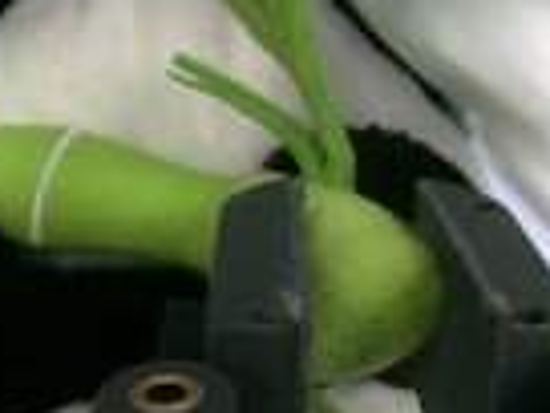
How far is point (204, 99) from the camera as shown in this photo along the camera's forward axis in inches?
4.71

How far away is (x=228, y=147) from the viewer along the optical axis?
11.8 centimetres

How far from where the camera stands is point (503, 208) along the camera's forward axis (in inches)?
3.85

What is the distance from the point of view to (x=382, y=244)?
0.095 m

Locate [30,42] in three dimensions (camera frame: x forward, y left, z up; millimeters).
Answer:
(130, 36, 24)

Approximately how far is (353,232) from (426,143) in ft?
0.093

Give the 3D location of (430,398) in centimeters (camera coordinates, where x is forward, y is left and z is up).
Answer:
(9.4, -1.7, -2.1)

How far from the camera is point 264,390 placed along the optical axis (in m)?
0.076

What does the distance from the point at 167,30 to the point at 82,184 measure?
0.029 m

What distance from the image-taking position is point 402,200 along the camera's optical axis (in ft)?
0.373

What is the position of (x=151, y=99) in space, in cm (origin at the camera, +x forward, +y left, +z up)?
(12.1, 1.7, 1.5)

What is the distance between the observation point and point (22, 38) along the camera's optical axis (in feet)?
0.428

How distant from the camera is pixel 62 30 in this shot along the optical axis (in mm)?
129

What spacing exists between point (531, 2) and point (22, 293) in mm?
74

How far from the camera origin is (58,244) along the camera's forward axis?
11.2 cm
